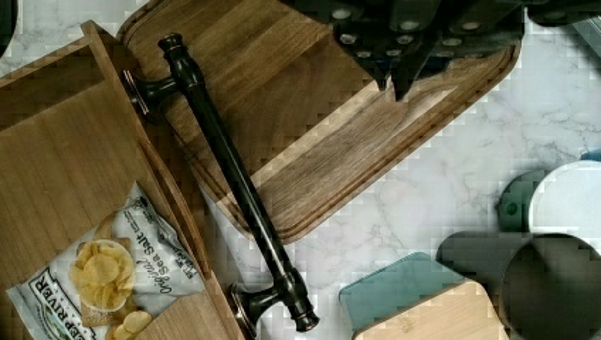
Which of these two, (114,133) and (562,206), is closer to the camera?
(562,206)

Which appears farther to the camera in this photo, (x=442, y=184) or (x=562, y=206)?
(x=442, y=184)

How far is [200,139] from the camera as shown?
0.483m

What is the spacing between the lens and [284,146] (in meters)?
0.486

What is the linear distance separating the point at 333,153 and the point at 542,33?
0.280 meters

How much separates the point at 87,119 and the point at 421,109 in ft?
1.201

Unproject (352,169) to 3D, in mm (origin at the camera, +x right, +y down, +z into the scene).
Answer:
(50, 5, 486)

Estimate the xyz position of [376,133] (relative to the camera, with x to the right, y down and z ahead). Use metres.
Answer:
(0.077, -0.035, 0.487)

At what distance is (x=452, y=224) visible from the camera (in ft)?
1.631

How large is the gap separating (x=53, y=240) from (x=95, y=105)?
150 mm

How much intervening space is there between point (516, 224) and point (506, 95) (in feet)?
0.494

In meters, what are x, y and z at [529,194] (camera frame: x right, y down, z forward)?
(0.220, 0.029, 0.434)

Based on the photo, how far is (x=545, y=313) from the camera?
1.168 feet

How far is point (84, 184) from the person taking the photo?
18.50 inches

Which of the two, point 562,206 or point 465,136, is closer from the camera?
point 562,206

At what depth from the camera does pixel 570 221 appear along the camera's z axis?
430mm

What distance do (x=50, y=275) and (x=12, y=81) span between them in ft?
0.617

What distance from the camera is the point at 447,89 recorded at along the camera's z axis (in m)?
0.492

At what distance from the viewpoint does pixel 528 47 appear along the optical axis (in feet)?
1.660

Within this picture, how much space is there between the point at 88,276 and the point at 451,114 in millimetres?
414

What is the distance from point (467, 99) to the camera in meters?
0.492
